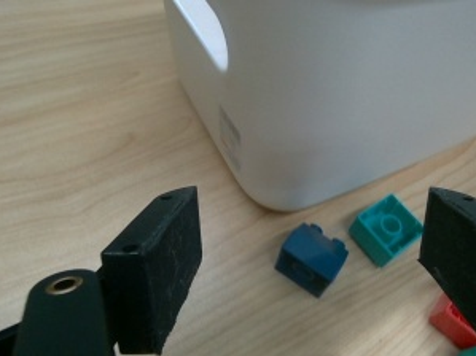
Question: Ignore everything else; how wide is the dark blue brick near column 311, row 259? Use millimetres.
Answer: around 31 mm

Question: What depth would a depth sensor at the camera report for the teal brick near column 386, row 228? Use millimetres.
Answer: around 214 mm

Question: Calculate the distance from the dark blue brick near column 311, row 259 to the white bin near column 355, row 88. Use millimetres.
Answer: around 88 mm

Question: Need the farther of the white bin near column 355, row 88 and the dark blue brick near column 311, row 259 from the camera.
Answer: the dark blue brick

